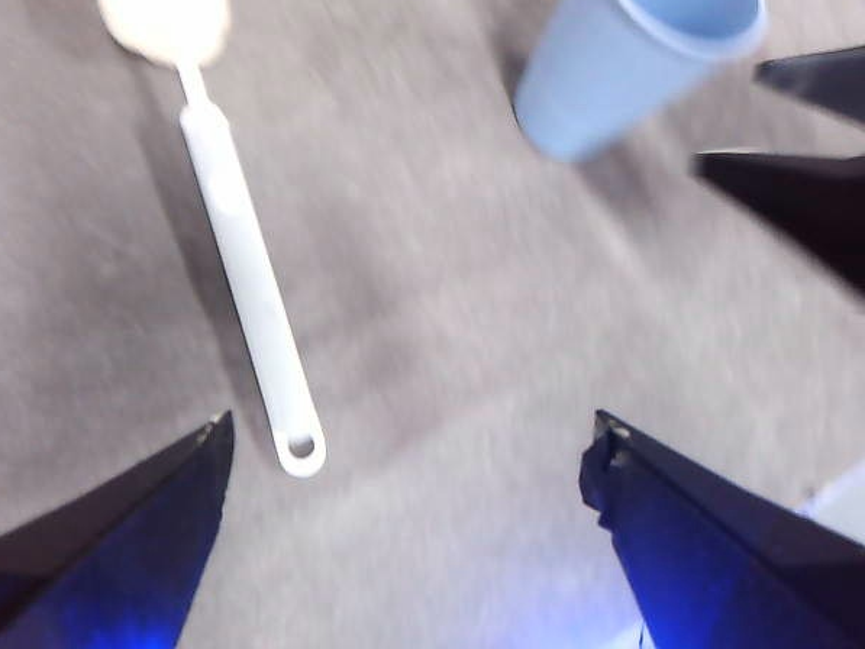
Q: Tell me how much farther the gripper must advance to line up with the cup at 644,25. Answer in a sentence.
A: The forward distance from the fingertips along the approach axis to the cup at 644,25 is 17.2 cm.
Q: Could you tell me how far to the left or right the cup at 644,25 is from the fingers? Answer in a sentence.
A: The TCP must translate sideways to align with the cup at 644,25, by 9.3 cm right.
